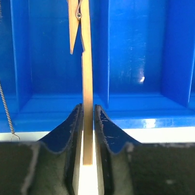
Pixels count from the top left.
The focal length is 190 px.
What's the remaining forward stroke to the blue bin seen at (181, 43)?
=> ~7.8 cm
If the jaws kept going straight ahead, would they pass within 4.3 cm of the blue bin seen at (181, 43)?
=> no
